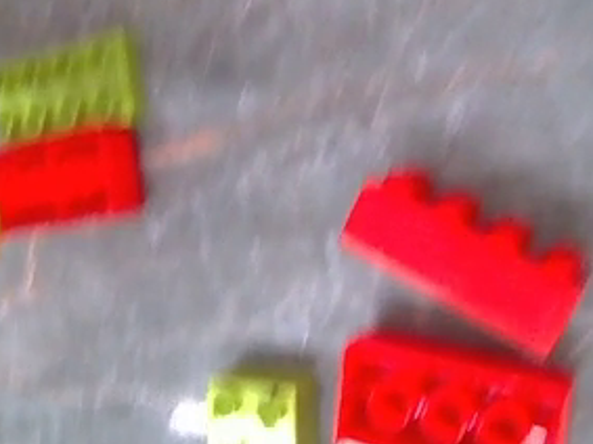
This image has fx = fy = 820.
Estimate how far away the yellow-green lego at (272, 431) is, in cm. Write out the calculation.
Real size ≈ 3.5 cm
Opposite edges: (208, 431), (317, 431)
Size in the image = 317 - 208 = 109 px
Depth = focal length × real size / size in the image = 820 × 3.5 / 109 = 26.3 cm
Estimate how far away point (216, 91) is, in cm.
28.4
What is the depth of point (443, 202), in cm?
22.8
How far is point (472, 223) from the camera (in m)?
0.226
